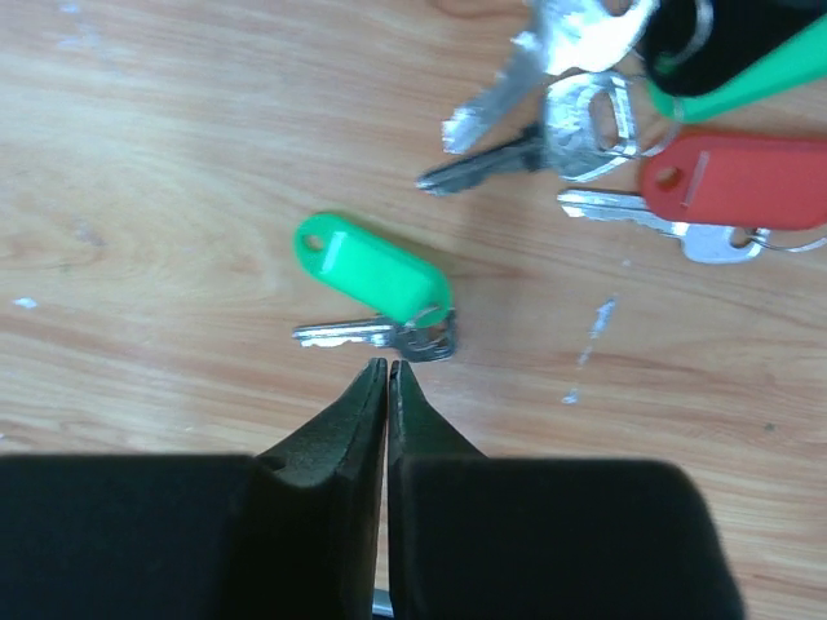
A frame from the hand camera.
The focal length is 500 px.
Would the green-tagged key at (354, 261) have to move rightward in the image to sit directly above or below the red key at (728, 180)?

Yes.

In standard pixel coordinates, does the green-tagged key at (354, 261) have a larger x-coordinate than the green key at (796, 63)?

No.

